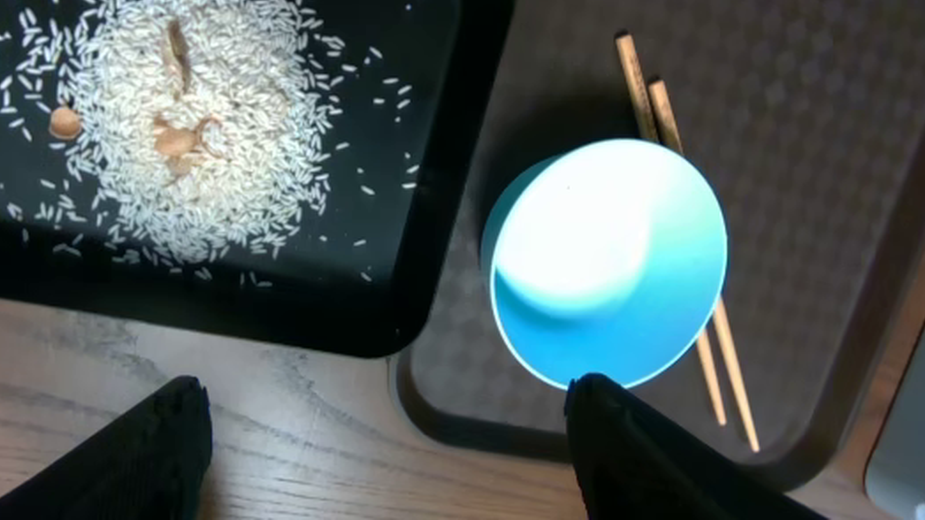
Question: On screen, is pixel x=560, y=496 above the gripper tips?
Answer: No.

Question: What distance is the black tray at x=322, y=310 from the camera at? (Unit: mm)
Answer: From the viewpoint of this photo, the black tray at x=322, y=310 is 285 mm away.

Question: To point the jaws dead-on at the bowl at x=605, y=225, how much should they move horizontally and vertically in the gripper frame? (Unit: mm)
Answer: The in-plane displacement from the gripper axis to the bowl at x=605, y=225 amounts to 118 mm right and 73 mm down.

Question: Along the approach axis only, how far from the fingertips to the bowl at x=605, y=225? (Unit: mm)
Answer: In the gripper's forward direction, the gap from the tips to the bowl at x=605, y=225 measures 198 mm.

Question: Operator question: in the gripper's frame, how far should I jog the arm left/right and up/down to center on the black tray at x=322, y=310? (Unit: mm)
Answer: To line the gripper up with the black tray at x=322, y=310 in its own frame, it should move 30 mm left and 101 mm down.

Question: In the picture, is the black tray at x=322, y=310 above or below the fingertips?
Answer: The black tray at x=322, y=310 appears above the fingertips in the picture.

